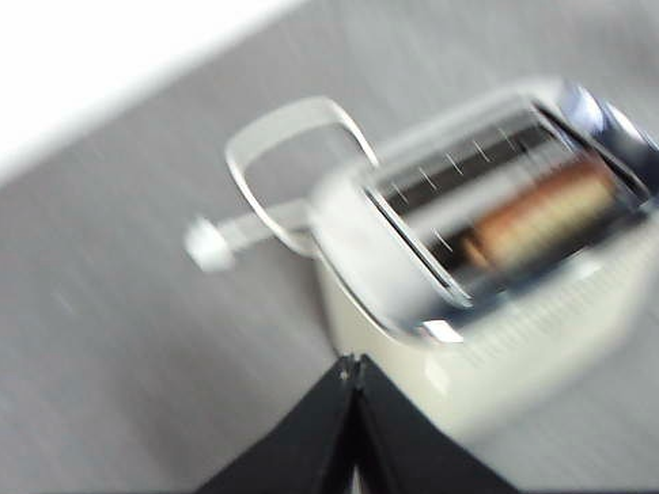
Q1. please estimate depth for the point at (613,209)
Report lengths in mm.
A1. approx. 404mm

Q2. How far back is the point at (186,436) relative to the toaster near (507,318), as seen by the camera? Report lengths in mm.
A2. approx. 150mm

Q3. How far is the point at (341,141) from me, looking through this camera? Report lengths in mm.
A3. approx. 732mm

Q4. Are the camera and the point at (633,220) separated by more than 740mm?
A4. no

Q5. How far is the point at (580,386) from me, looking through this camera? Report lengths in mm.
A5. approx. 519mm

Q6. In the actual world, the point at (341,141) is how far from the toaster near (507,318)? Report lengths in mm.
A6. approx. 404mm

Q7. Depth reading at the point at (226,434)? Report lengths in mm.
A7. approx. 525mm

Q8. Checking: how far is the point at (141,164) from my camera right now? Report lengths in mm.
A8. approx. 746mm

